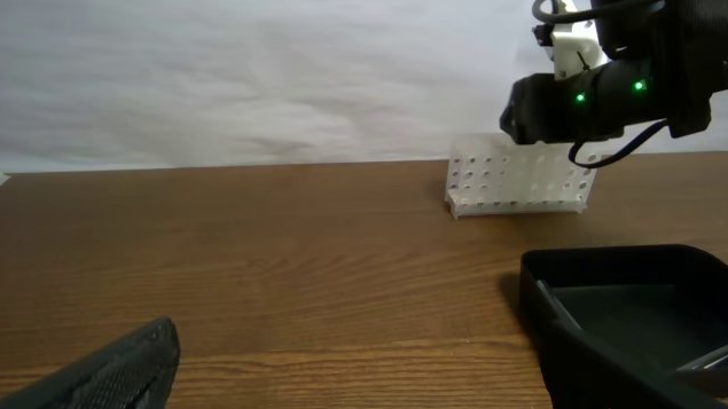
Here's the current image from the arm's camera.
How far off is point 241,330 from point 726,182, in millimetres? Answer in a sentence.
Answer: In the real scene, point 726,182 and point 241,330 are separated by 735 mm, point to point.
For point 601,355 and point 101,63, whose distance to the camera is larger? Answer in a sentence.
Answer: Between point 101,63 and point 601,355, the one that lies farther from the camera is point 101,63.
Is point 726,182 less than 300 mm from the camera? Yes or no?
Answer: No
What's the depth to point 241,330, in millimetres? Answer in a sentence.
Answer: From the viewpoint of this photo, point 241,330 is 318 mm away.
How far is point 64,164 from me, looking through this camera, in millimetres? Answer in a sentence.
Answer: From the look of it, point 64,164 is 606 mm from the camera.
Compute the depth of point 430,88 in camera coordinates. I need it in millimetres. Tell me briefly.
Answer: Point 430,88 is at a depth of 590 mm.
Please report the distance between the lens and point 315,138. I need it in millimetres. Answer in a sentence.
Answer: Seen from the camera, point 315,138 lies at a depth of 617 mm.
